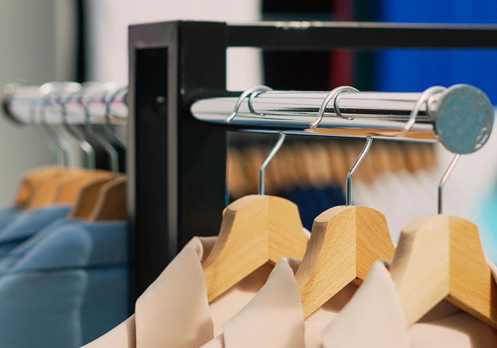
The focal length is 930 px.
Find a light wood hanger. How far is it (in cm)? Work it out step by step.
Pixel: (341, 249)
Endpoints: (304, 314), (371, 140)
Size in pixels = √((371 - 304)² + (314 - 140)²) = 186 px
Physical size ≈ 10.1 cm
Depth = focal length · physical size / size in pixels = 930 · 10.1 / 186 = 50.5 cm
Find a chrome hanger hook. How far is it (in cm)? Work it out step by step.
Pixel: (97, 135)
Endpoints: (82, 94), (117, 173)
Size in pixels = √((117 - 82)² + (173 - 94)²) = 86 px
Physical size ≈ 7.8 cm
Depth = focal length · physical size / size in pixels = 930 · 7.8 / 86 = 84.3 cm
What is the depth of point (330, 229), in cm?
49.9
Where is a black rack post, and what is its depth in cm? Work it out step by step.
Pixel: (173, 142)
Endpoints: (133, 302), (179, 21)
Size in pixels = √((179 - 133)² + (302 - 21)²) = 285 px
Physical size ≈ 19.8 cm
Depth = focal length · physical size / size in pixels = 930 · 19.8 / 285 = 64.6 cm
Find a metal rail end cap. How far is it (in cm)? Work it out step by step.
Pixel: (463, 119)
Endpoints: (462, 153), (464, 84)
Size in pixels = √((464 - 462)² + (153 - 84)²) = 69 px
Physical size ≈ 3.4 cm
Depth = focal length · physical size / size in pixels = 930 · 3.4 / 69 = 45.8 cm
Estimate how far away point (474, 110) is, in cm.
45.9
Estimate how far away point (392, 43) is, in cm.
72.7
